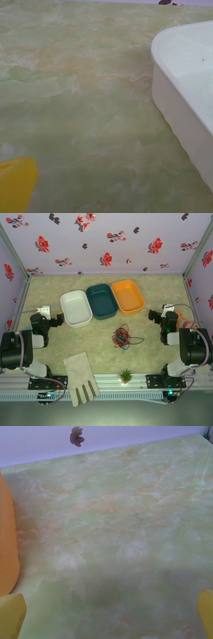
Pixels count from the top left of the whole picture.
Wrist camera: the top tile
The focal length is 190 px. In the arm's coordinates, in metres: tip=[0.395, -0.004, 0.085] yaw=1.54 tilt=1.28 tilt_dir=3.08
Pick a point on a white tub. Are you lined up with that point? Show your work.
White tub: pixel (188, 129)
Where the gripper would land, going straight down: (124, 198)
Gap right in the picture: about 0.046 m
Gap up in the picture: about 0.038 m
Picture right, in the arm's axes = (cos(yaw), sin(yaw)) = (cos(1.54), sin(1.54)) = (0.031, 1.000)
Picture up, in the arm's axes = (-sin(yaw), cos(yaw)) = (-1.000, 0.031)
Move = gap right * picture right + gap up * picture up = 0.046 * (0.031, 1.000) + 0.038 * (-1.000, 0.031) = (-0.037, 0.047) m
New position = tip + move = (0.395, -0.004) + (-0.037, 0.047) = (0.358, 0.043) m
Distance to move = sqrt((-0.037)^2 + 0.047^2) = 0.060 m
Lined up (within 0.02 m)? 0.060 >= 0.02, so no
